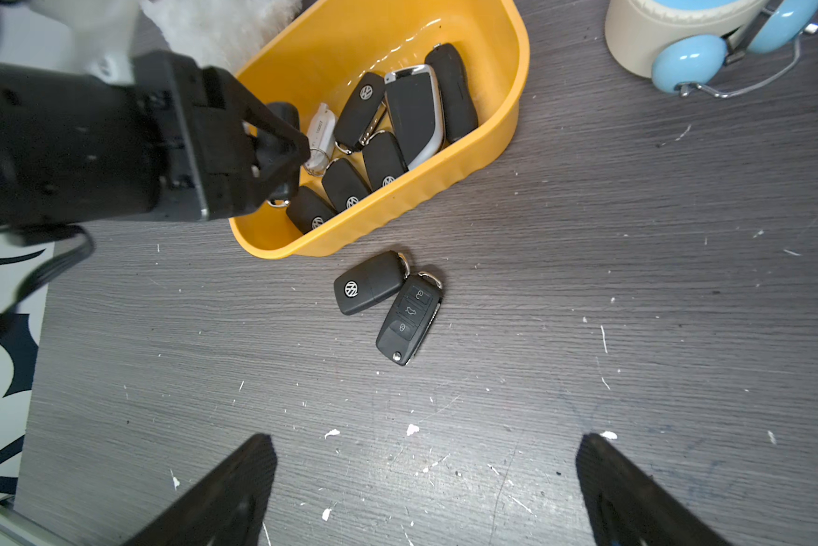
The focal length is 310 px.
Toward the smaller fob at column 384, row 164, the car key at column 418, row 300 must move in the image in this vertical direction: up.
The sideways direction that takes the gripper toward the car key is left.
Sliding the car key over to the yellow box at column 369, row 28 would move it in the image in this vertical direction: up.
